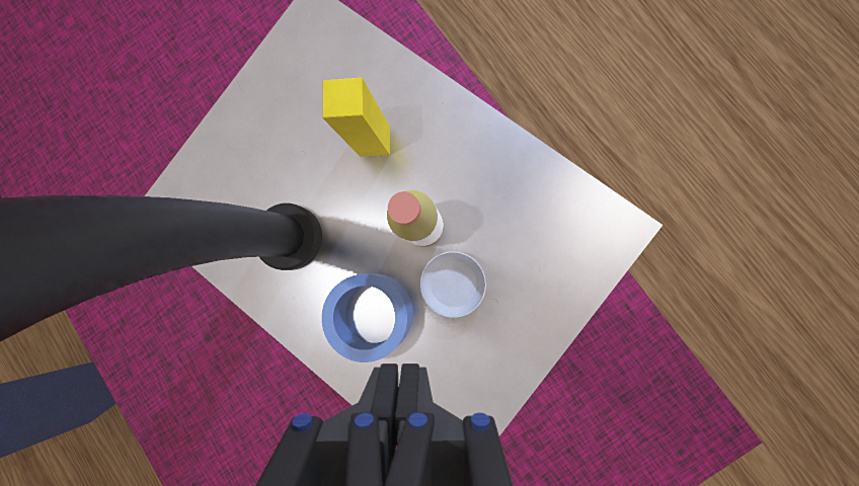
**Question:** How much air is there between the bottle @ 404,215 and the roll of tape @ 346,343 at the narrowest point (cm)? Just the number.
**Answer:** 5.4

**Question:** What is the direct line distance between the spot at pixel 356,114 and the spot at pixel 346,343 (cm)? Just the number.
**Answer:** 26.4

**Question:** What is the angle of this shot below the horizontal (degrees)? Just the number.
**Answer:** 82

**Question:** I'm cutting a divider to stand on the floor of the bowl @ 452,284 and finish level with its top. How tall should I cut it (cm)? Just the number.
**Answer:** 1.8

